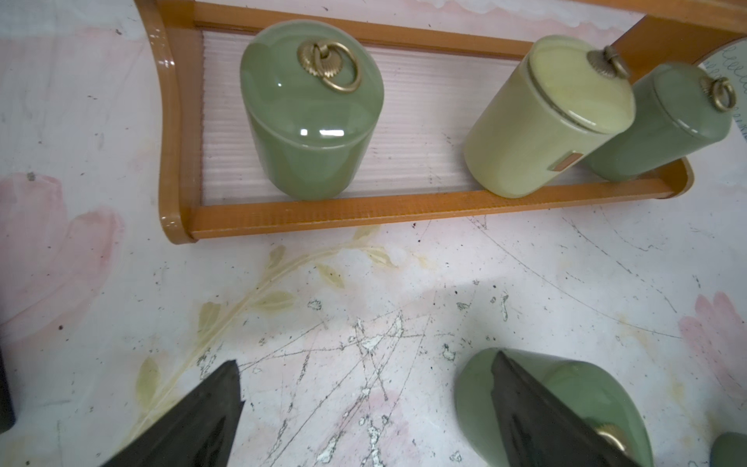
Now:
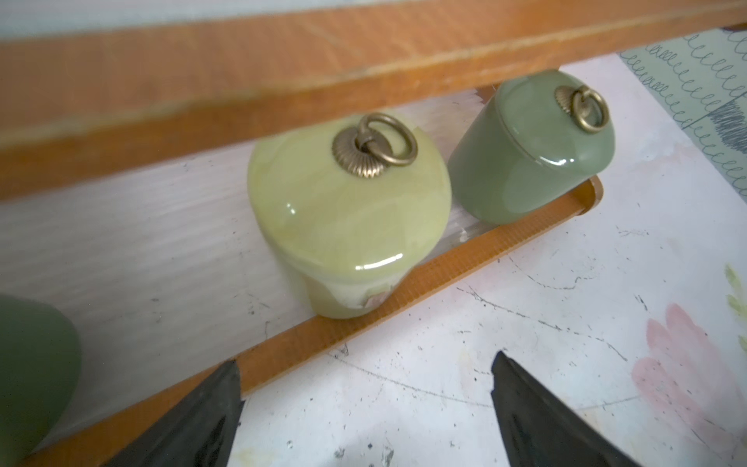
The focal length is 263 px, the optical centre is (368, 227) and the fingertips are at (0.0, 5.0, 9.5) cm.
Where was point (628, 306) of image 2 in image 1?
[685, 279]
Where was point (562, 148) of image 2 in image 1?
[694, 118]
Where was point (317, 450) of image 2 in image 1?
[463, 275]
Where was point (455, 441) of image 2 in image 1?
[547, 307]
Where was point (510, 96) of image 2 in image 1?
[662, 75]
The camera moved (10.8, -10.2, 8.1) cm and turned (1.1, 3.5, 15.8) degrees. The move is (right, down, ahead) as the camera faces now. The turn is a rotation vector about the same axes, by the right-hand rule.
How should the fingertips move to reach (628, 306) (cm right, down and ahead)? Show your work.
Match in image 1: (685, 279)
Lens distortion: small
Without the rotation = (685, 279) rotated by (-1.1, -3.5, -15.8) degrees = (651, 200)
Disparity in y = 200 - 306 = -106 px
Pixels from centre = 200 - 227 = -27 px
Depth = (focal length × move down - pixels from centre × move ahead) / disparity = (263 × (-10.2) - (-27) × 8.1) / (-106) = (-2682.6 - (-218.7)) / (-106) = -2463.9 / (-106) = 23.2 cm
Right of the camera ≈ 23.1 cm
Down from the camera ≈ 6.6 cm
Offset = (right, down, depth) - fingertips = (23.1, 6.6, 23.2) - (0.0, 5.0, 9.5) = (23.1, 1.6, 13.7) cm
Would closing now pinch that exact spot? no
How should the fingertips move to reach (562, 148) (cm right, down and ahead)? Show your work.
Match in image 1: (694, 118)
Lens distortion: small
Without the rotation = (694, 118) rotated by (-1.1, -3.5, -15.8) degrees = (616, 55)
Disparity in y = 55 - 148 = -93 px
Pixels from centre = 55 - 227 = -172 px
Depth = (focal length × move down - pixels from centre × move ahead) / disparity = (263 × (-10.2) - (-172) × 8.1) / (-93) = (-2682.6 - (-1393.2)) / (-93) = -1289.4 / (-93) = 13.9 cm
Right of the camera ≈ 10.3 cm
Down from the camera ≈ -3.9 cm
Offset = (right, down, depth) - fingertips = (10.3, -3.9, 13.9) - (0.0, 5.0, 9.5) = (10.3, -8.9, 4.4) cm
Would closing now pinch that exact spot? no
